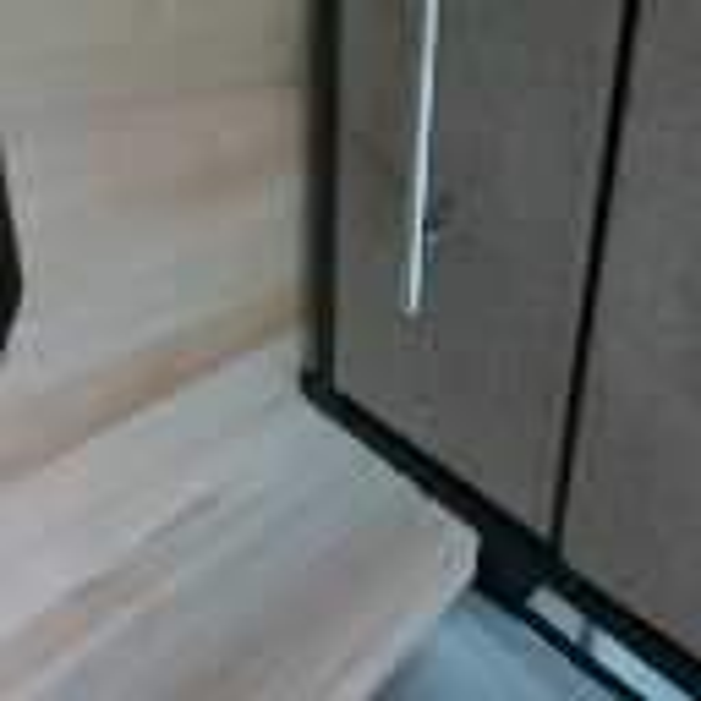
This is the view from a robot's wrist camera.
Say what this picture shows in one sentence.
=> A blurry, tilted view shows a pale wooden surface with a wooden panel behind it, next to brownish panels in a black frame, one with a thin silver bar handle.
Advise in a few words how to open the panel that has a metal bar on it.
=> Grip the bar and pull gently outward.
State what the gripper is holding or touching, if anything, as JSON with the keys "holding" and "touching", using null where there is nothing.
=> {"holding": null, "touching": null}
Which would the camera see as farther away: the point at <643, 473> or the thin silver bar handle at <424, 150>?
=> thin silver bar handle at <424, 150>
